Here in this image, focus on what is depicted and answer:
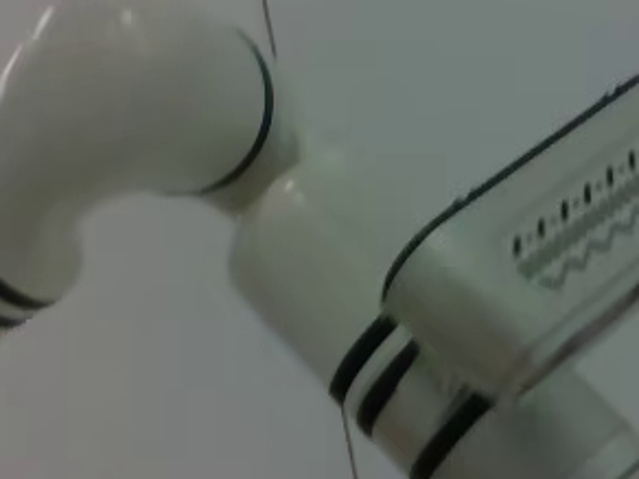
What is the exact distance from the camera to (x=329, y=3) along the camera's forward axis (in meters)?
0.793

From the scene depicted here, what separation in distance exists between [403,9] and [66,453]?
323 mm

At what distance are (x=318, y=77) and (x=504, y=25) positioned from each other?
4.64 inches

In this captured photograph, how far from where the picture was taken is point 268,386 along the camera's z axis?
775 millimetres

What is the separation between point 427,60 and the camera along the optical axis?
79.6 cm

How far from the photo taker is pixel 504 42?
80.0cm

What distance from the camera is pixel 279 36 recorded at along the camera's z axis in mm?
790

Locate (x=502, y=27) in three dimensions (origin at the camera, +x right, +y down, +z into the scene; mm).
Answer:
(110, -129, 801)

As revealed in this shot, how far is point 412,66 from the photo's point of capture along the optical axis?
79.5 cm

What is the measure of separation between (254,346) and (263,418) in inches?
1.66

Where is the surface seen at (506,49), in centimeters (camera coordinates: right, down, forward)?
(11.3, -11.6, 80.0)

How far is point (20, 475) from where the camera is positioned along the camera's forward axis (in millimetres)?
761

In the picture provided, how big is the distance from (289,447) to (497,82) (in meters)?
0.251

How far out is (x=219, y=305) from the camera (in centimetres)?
77.6

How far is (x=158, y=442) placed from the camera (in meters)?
0.768

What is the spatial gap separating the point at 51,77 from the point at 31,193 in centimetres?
3.4

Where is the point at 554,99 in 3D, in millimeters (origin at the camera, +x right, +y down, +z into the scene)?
(143, -86, 800)

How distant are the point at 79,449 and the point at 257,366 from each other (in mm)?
108
